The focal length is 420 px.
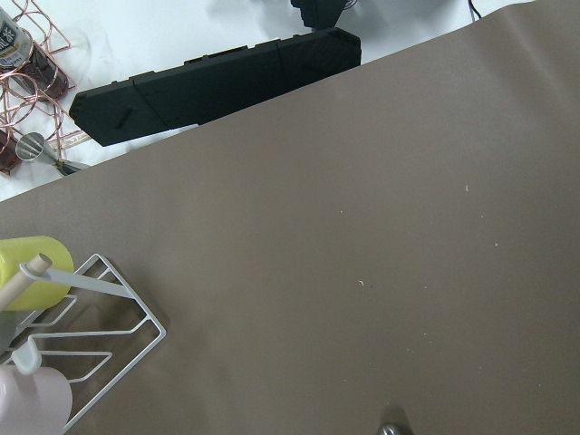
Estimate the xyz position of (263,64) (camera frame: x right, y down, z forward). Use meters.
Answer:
(-0.035, -0.197, 0.535)

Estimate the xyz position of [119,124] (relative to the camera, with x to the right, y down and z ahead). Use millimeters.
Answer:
(-241, -134, 593)

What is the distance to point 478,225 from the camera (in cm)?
47.6

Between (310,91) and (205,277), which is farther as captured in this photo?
(310,91)

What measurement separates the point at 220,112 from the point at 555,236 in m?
0.45

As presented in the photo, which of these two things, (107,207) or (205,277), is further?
(107,207)

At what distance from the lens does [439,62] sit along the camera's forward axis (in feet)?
1.76

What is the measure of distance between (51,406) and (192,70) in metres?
0.39

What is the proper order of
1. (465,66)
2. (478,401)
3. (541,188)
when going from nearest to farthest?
(478,401) → (541,188) → (465,66)

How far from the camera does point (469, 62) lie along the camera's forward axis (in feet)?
1.75

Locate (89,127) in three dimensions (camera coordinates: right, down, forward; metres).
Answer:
(-0.279, -0.129, 0.585)

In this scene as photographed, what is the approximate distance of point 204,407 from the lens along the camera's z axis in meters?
0.46

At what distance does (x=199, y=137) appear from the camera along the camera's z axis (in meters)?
0.55

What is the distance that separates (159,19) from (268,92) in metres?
0.30

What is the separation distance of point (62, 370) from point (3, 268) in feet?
0.62

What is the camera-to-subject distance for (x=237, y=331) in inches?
18.67

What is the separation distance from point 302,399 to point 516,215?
1.023ft

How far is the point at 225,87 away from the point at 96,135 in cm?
20.5

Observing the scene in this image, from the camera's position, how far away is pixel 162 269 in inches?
19.88

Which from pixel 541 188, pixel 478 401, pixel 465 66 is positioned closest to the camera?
pixel 478 401

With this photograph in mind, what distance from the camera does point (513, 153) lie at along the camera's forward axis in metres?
0.49

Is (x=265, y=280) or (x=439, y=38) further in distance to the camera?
(x=439, y=38)

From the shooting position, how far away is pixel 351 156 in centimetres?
51.7
